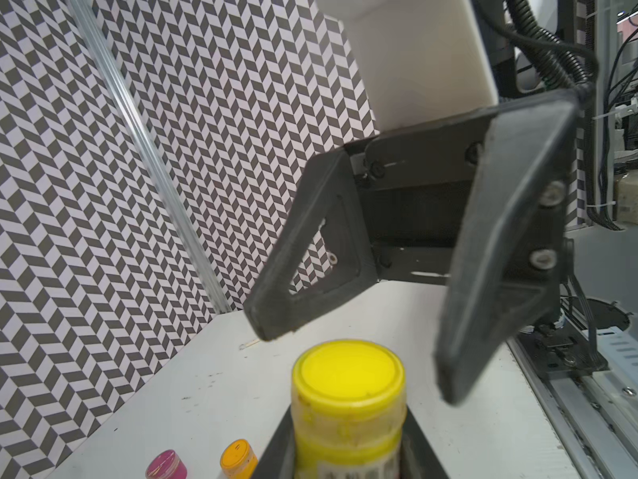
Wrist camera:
[request] Can you tell if the point at <526, 113> is more than 20 centimetres away from the camera? (Y/N)
[reply] N.
[request] Estimate the camera's range to the lid seen at <349, 369>. Roughly is fine. Say it as you would aloud.
[reply] Seven centimetres.
[request] How far is the point at <356, 375> from where the picture was taken? Roughly is fine. Say it as you would aloud.
[reply] Seven centimetres.
